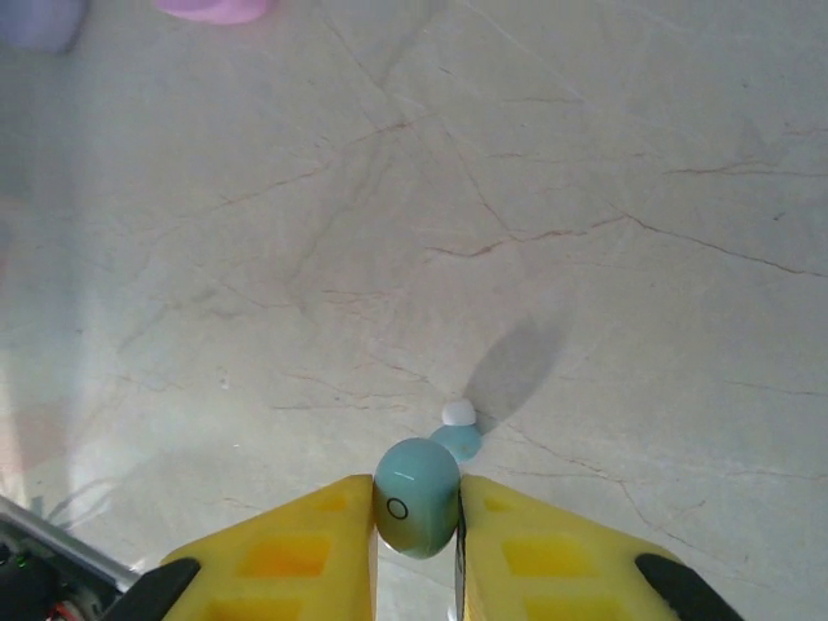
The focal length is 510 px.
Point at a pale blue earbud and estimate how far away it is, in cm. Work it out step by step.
Location: (415, 496)
Endpoints: (417, 437), (417, 558)
Apparent span = 558 − 437 = 121 px
Real span ≈ 2.0 cm
Distance from the camera = focal length × real span / apparent span = 510 × 2.0 / 121 = 8.4 cm
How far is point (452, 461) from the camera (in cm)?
9.0
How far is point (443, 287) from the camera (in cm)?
18.6
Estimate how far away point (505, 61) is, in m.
0.158
